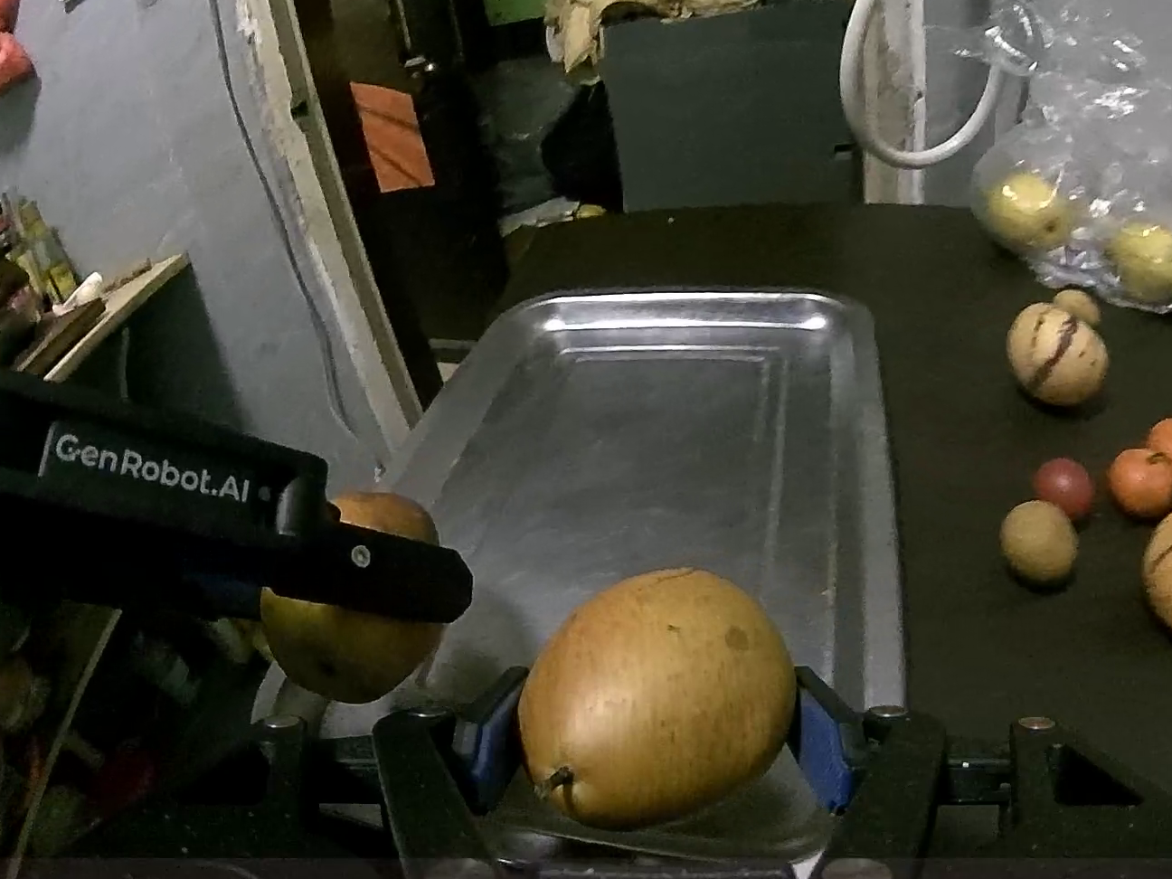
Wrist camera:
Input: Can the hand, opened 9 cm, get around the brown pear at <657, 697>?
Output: yep
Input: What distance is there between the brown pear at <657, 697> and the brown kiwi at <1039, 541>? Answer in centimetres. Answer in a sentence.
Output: Between the brown pear at <657, 697> and the brown kiwi at <1039, 541>, the distance is 16.1 cm.
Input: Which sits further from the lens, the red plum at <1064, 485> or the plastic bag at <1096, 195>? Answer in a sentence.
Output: Of the plastic bag at <1096, 195> and the red plum at <1064, 485>, the camera is farther from the plastic bag.
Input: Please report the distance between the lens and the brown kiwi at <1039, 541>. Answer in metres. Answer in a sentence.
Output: Along the camera's viewing axis, the brown kiwi at <1039, 541> is 0.203 m out.
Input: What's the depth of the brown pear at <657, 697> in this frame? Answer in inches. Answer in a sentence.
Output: Seen from the camera, the brown pear at <657, 697> lies at a depth of 4.3 in.
